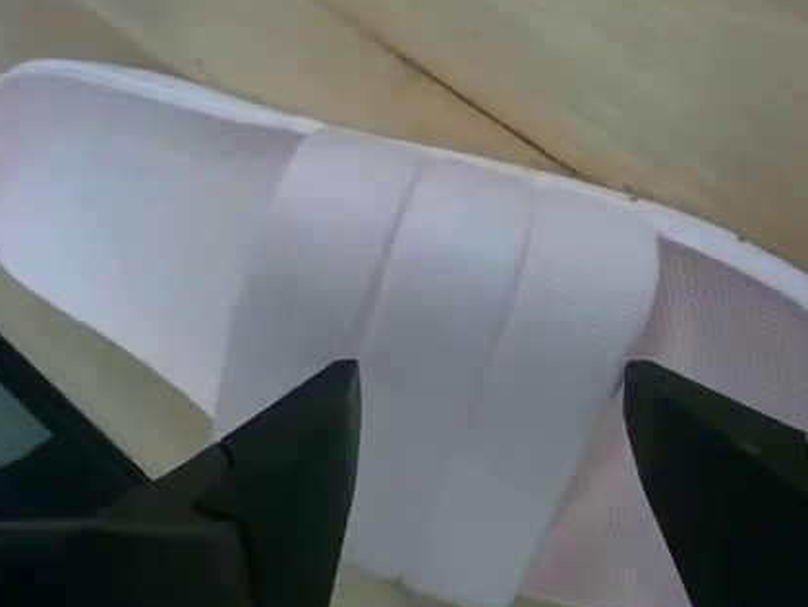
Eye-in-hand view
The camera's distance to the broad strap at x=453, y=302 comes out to 5 inches.
